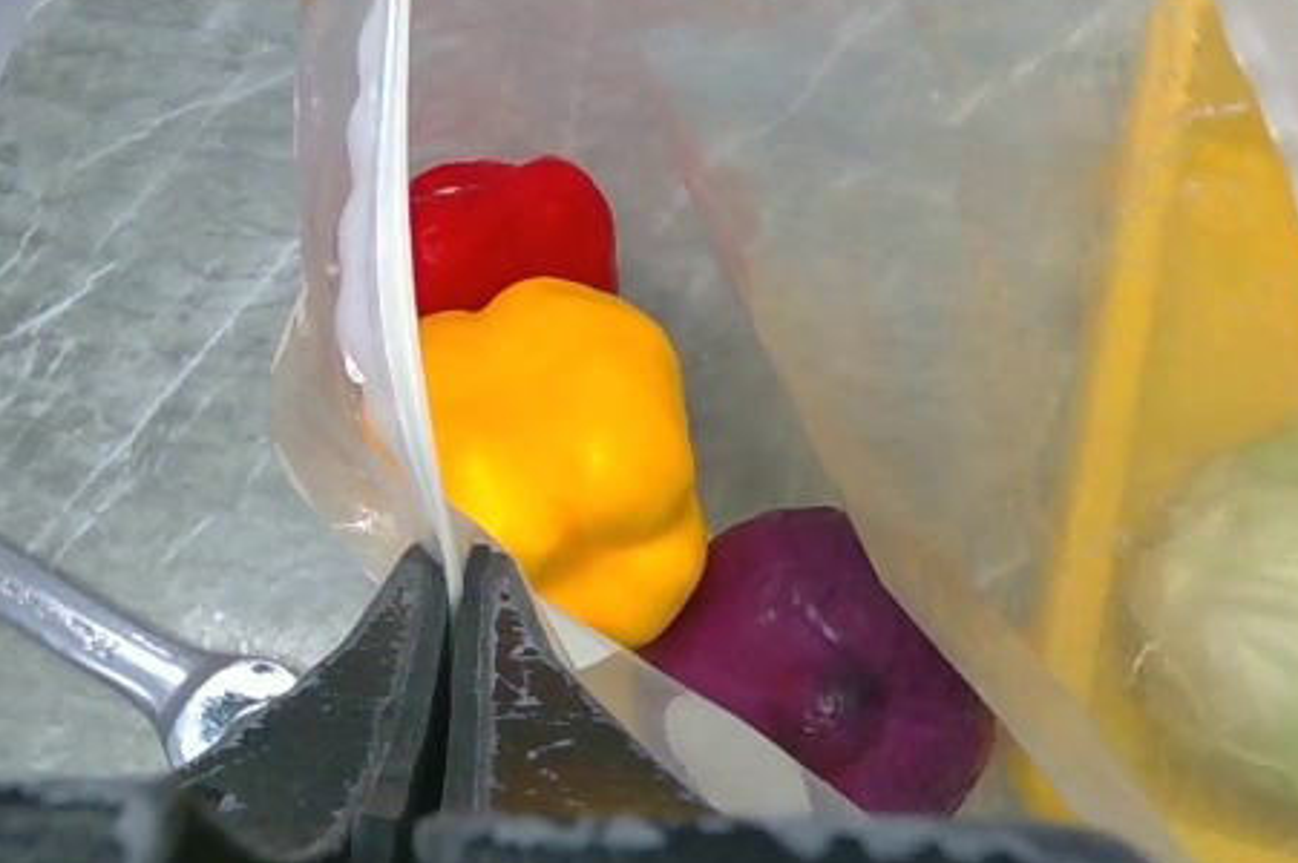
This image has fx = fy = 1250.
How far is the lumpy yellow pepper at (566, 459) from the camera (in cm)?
26.9
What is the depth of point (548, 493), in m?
0.235
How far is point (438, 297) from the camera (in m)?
0.297
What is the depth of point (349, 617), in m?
0.361
